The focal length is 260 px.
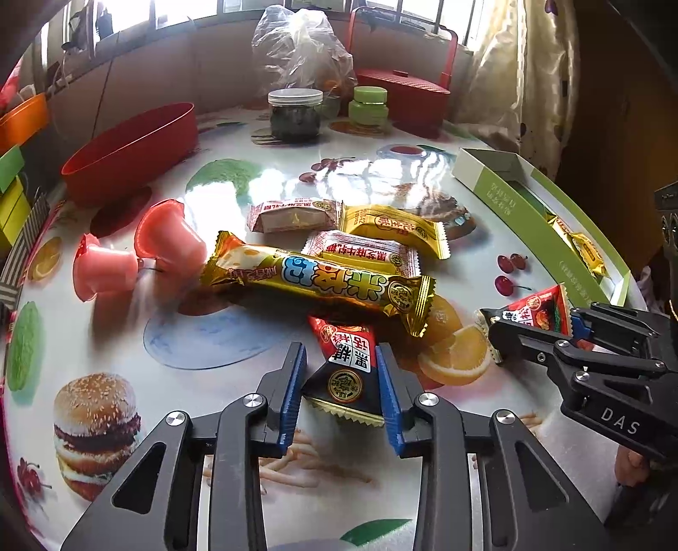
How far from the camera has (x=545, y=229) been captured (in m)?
0.180

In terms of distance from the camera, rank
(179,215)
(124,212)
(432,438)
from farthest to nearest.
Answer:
(124,212)
(179,215)
(432,438)

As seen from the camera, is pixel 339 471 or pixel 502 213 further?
pixel 502 213

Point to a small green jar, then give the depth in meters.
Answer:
[367, 106], 0.309 meters

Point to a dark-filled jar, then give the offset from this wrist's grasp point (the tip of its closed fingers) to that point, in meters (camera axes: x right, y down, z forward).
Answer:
(295,114), offset (-0.051, -0.244, 0.137)

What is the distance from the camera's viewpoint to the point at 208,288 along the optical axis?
150 mm

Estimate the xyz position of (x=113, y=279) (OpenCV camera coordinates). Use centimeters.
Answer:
(-14.9, -0.3, 12.6)

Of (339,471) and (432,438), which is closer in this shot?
(432,438)

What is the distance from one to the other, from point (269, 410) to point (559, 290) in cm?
16.8

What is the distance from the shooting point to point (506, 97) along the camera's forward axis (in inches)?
20.43

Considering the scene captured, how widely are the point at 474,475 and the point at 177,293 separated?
205mm

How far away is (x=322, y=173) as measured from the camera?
240 mm

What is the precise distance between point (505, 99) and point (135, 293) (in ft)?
3.152

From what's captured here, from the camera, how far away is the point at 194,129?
26.4 cm

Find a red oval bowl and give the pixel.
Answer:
(126,148)

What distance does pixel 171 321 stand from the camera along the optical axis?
13.4cm

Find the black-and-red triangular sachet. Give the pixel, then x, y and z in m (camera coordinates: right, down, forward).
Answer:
(345, 368), at (0.004, 0.035, 0.104)

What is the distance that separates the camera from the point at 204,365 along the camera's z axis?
0.121 meters

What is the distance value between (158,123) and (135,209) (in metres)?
0.238

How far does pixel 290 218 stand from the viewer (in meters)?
0.175

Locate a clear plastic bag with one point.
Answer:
(296, 51)

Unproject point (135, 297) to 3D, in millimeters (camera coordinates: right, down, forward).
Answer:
(-138, 9, 139)

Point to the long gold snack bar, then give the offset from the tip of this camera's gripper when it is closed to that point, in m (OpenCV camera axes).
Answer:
(321, 288), offset (-0.007, -0.033, 0.003)
